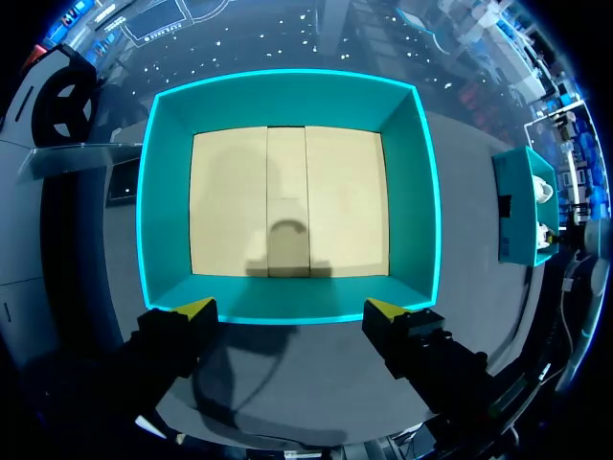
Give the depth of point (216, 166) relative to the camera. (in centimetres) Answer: about 32.4 cm
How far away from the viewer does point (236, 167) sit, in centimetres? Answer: about 32.5 cm
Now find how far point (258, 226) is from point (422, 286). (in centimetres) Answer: about 26.6 cm
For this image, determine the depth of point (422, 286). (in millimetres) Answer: about 229 mm
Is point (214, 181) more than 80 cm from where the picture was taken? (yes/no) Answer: no
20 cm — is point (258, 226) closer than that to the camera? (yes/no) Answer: no
